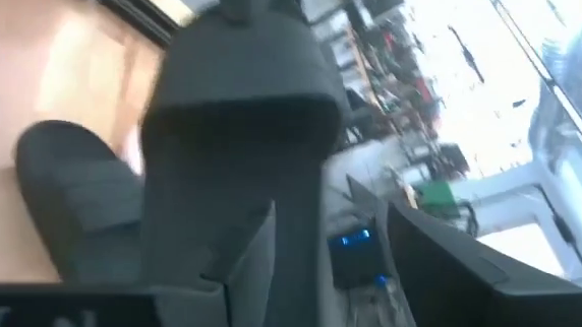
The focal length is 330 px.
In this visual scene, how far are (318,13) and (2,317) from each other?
15.425 ft

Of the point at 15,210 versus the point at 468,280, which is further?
the point at 15,210

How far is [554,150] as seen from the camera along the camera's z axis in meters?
3.537

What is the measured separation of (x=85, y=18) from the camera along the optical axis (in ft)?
1.574

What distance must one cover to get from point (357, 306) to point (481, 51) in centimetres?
309.2

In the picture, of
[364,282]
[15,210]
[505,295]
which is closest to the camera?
[505,295]

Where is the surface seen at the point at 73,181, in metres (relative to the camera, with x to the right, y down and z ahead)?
(-0.193, 0.016, 0.292)

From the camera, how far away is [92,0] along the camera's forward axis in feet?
1.645

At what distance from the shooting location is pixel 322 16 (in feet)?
13.983

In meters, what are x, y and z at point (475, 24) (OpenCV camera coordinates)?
(2.106, -1.584, 3.706)

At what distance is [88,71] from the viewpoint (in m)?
0.451

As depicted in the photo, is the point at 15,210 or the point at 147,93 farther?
the point at 147,93

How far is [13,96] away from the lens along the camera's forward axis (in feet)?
1.165

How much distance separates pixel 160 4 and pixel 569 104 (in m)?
4.214

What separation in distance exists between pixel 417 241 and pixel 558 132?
4.479 m

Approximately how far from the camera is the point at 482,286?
0.191 feet

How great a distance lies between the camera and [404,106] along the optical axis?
156.89 inches
